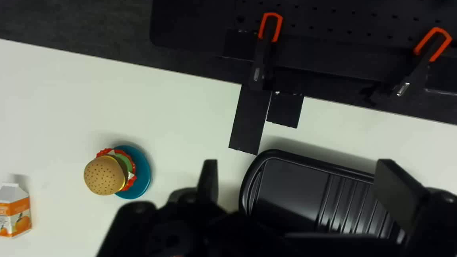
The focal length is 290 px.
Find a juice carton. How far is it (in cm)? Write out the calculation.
Position in the image: (12, 198)
Endpoints: (10, 183), (14, 236)
Size in pixels = sqrt((14 - 10)**2 + (236 - 183)**2) = 53 px
True size ~ 10.3 cm
Depth = focal length * true size / size in pixels = 290 * 10.3 / 53 = 56.4 cm
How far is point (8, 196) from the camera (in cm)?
56.7
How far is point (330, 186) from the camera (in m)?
0.457
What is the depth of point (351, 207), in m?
0.453
